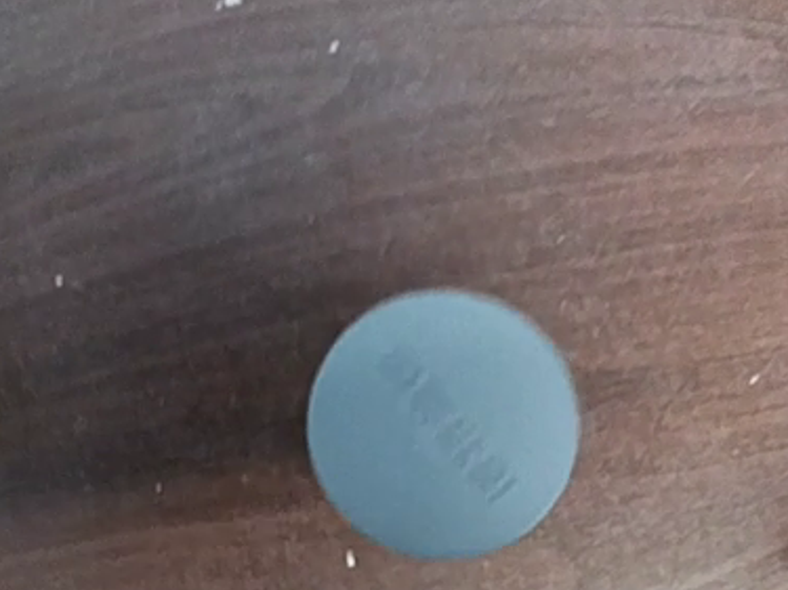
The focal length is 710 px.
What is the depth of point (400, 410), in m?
0.131
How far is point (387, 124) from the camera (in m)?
0.258
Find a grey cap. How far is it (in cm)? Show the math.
Pixel: (442, 429)
Edges: (307, 424), (578, 424)
Span in pixels = 578 - 307 = 271 px
Real span ≈ 5.1 cm
Distance from the camera = focal length · real span / span in pixels = 710 · 5.1 / 271 = 13.4 cm
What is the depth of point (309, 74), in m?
0.263
